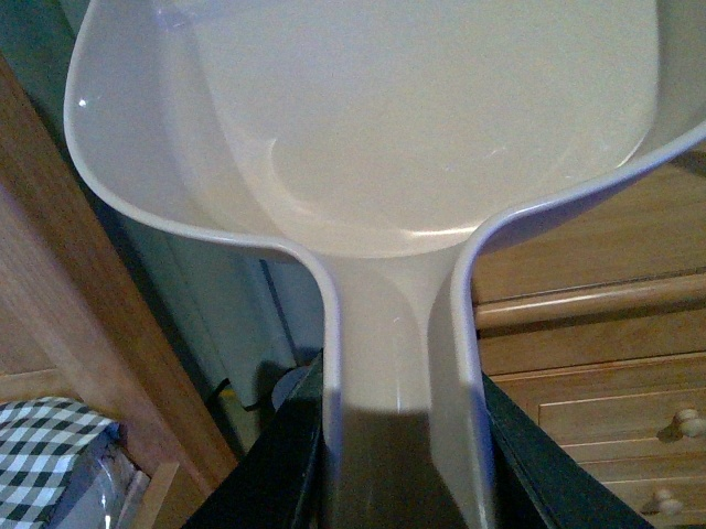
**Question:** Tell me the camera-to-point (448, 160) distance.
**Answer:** approximately 6.7 inches

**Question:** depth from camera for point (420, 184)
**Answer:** approximately 6.7 inches

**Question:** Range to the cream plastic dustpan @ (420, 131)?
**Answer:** approximately 6.9 inches

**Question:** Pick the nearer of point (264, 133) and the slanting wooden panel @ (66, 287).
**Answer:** point (264, 133)

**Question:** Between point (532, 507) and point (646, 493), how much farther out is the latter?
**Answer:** approximately 18.5 inches

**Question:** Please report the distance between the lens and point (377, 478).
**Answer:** approximately 3.2 inches

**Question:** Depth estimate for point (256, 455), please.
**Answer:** approximately 2.7 inches

